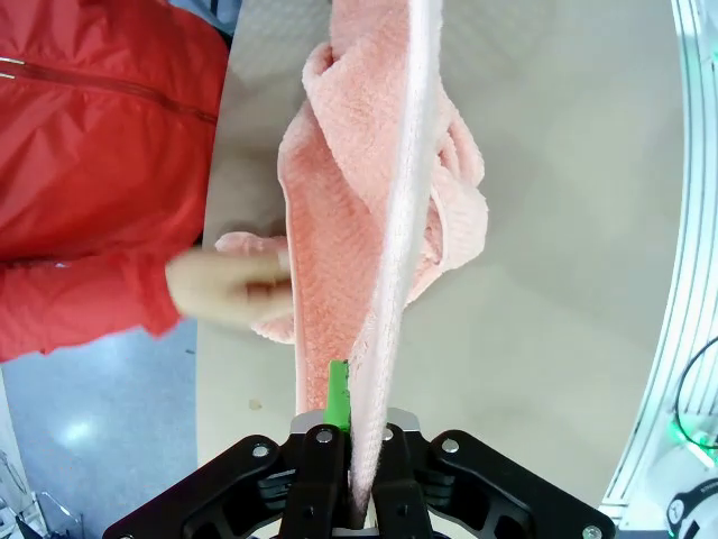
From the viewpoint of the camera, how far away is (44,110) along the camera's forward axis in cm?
26.2

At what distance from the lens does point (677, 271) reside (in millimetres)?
487

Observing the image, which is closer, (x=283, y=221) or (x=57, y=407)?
(x=283, y=221)

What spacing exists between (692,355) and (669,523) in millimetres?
275

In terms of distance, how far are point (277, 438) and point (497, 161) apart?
45.6cm

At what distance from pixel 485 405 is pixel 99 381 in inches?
83.48

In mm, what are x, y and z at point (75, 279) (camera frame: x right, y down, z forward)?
(-284, 3, 342)

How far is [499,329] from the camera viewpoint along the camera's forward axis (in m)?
0.438

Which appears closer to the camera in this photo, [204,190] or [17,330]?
[17,330]

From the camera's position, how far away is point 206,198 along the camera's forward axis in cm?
52.1

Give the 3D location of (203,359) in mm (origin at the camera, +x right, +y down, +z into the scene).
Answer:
(-221, 120, 548)

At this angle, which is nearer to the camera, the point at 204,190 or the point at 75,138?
the point at 75,138

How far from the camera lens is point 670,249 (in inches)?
14.66

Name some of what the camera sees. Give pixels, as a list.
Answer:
- towel [377,247]

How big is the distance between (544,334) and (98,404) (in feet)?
7.537

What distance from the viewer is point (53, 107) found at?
0.270m

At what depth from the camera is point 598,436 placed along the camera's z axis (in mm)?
415

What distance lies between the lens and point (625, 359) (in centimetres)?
39.9
